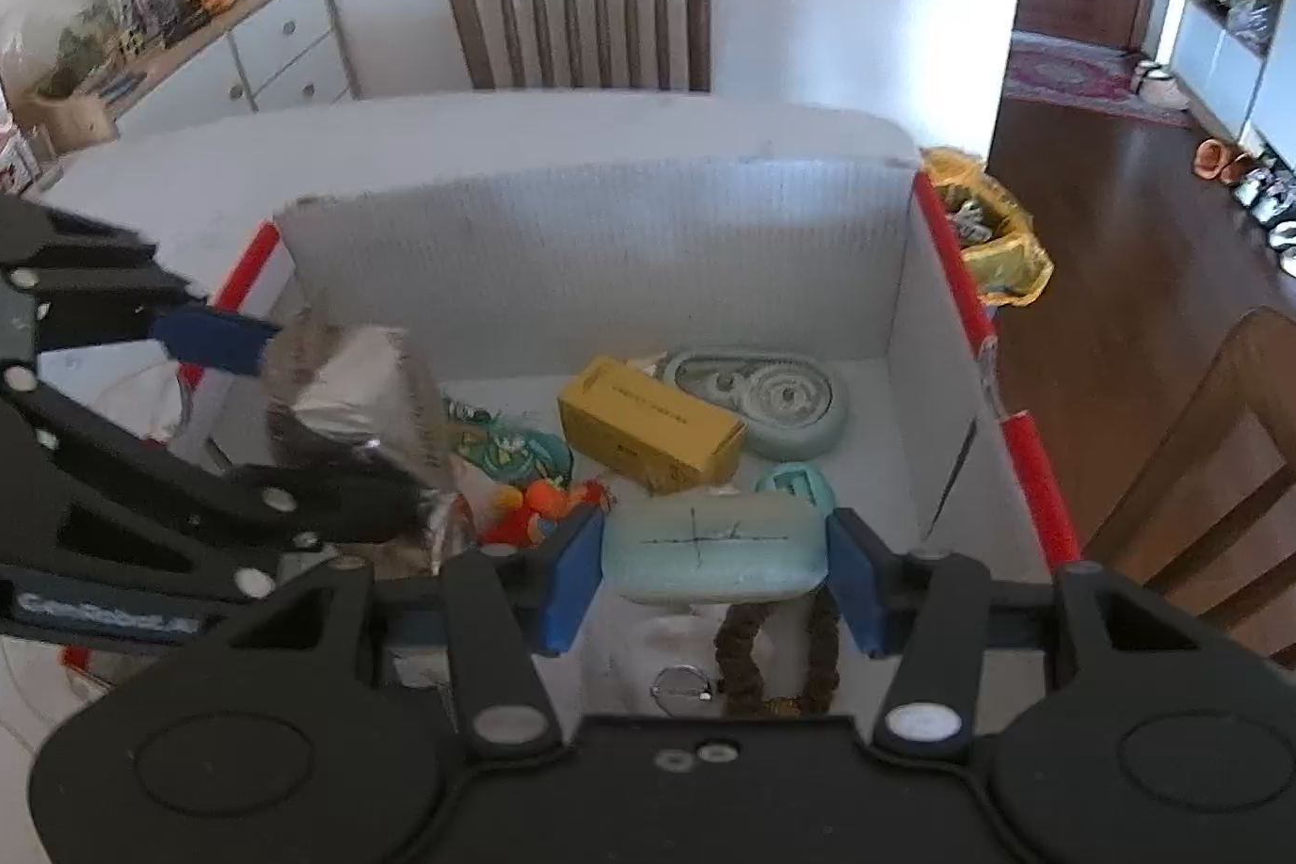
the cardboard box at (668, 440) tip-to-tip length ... 7.6 cm.
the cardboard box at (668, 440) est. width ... 4.0 cm.
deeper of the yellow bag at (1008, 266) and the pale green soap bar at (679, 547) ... The yellow bag.
